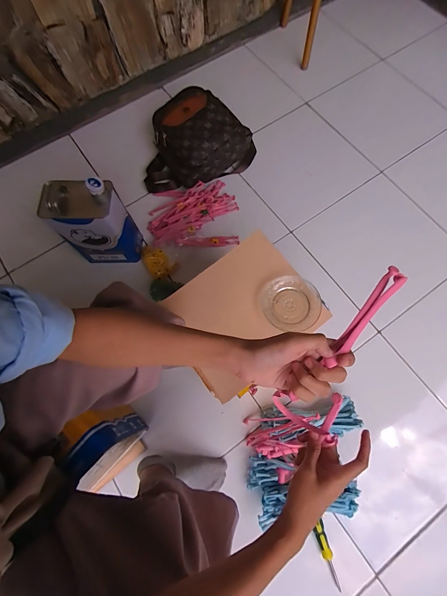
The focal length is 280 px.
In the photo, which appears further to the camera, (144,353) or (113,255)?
(113,255)

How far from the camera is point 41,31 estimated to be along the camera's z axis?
2.535ft

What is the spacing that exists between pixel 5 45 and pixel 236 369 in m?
1.04

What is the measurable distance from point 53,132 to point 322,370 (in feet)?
3.70

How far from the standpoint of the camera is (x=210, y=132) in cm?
80.7

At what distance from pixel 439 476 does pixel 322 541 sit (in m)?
0.33

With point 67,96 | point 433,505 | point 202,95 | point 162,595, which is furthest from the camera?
point 67,96

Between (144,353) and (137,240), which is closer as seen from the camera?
(144,353)

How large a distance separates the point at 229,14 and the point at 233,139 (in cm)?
56.2

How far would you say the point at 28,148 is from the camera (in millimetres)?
936

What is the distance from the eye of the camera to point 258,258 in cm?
57.2

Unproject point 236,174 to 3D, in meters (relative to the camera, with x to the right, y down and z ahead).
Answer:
(0.045, -0.410, 0.936)

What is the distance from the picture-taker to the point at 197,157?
82.5 centimetres

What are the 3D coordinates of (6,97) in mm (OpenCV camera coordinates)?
(-629, -582, 833)

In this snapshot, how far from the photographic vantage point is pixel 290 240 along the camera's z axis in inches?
34.81

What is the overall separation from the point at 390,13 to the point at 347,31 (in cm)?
19.9

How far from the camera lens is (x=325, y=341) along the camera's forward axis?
275mm

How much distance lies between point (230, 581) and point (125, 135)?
1142mm

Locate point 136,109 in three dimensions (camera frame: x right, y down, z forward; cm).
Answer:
(-31.8, -69.0, 104.0)

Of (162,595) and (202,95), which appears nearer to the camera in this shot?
(162,595)

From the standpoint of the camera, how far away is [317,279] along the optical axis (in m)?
0.88

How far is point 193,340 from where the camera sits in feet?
1.00

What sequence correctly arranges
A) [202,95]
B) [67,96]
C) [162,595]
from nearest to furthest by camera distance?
[162,595] → [202,95] → [67,96]
